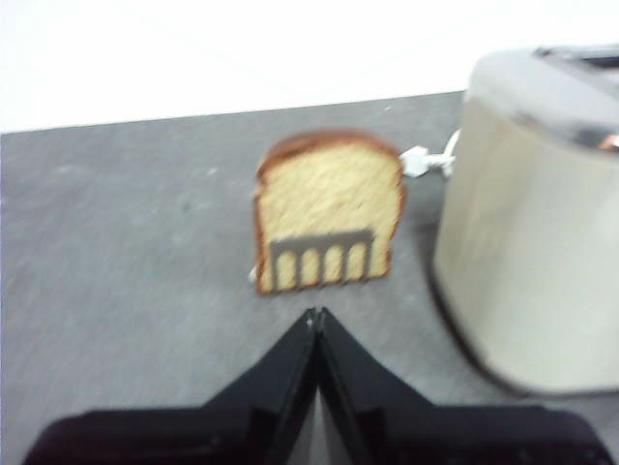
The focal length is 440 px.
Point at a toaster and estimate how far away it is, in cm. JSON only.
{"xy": [525, 262], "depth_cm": 23.3}
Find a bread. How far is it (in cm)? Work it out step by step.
Location: (327, 183)
Edges: (254, 212), (401, 210)
Apparent span = √((401 - 254)² + (212 - 210)²) = 147 px
True span ≈ 10.9 cm
Depth = focal length · true span / apparent span = 440 · 10.9 / 147 = 32.6 cm
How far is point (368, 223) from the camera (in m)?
0.332
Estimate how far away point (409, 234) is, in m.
0.433
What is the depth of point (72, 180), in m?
0.534
